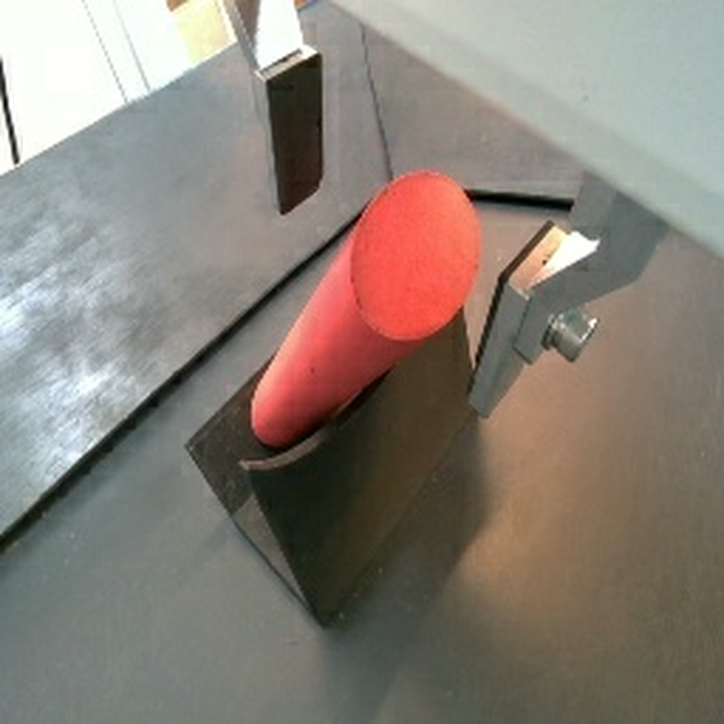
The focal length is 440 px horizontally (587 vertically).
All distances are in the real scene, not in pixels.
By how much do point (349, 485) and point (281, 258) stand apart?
267 millimetres

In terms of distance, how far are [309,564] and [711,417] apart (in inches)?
7.12

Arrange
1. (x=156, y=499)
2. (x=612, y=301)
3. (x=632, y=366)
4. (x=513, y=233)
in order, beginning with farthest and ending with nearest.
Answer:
(x=513, y=233)
(x=156, y=499)
(x=612, y=301)
(x=632, y=366)

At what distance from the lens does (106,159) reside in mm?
395

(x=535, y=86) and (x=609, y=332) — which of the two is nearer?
(x=535, y=86)

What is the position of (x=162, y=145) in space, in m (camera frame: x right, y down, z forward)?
(-0.180, -0.155, 0.414)

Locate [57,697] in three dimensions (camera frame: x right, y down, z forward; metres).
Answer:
(-0.143, 0.120, 0.212)

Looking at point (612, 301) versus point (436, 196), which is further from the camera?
point (612, 301)

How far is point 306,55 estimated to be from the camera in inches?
5.36

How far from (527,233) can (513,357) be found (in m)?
0.245

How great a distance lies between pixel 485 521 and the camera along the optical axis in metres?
0.197

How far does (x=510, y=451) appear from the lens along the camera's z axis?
0.217 meters

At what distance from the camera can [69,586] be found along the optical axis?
0.257 metres

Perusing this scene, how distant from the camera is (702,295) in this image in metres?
0.239

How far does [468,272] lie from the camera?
0.138 meters

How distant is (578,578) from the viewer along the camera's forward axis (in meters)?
0.169

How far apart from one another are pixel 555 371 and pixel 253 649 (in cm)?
18.5

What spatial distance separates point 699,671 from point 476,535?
80 millimetres

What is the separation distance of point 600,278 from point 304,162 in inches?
3.92

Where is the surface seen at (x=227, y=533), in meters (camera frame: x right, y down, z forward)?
(-0.069, 0.070, 0.244)

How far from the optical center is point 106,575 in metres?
0.253

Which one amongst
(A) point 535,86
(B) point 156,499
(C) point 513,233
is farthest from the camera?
(C) point 513,233

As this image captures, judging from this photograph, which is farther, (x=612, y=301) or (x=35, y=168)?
(x=35, y=168)
